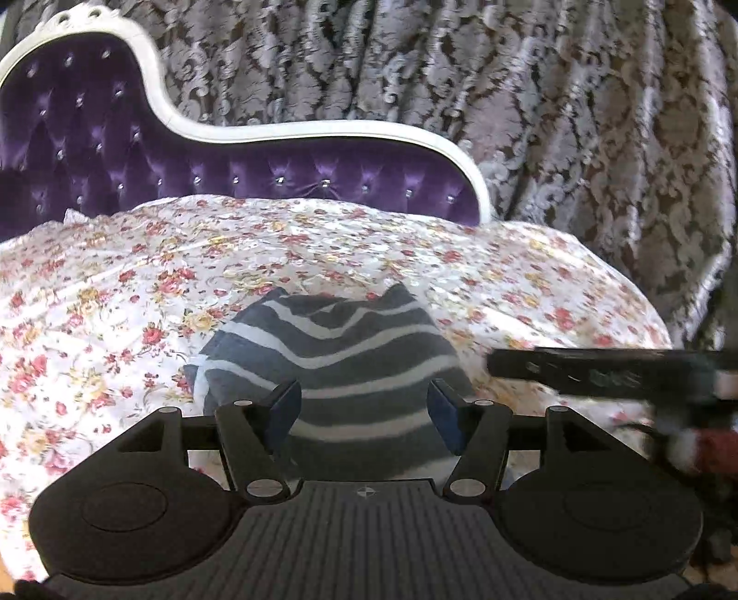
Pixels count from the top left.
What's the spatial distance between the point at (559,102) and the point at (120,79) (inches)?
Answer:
That's roughly 39.9 inches.
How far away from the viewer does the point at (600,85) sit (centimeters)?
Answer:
Roughly 55.9 centimeters from the viewpoint.
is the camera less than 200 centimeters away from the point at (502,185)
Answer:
Yes.
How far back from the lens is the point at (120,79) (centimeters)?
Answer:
About 48.5 centimeters.
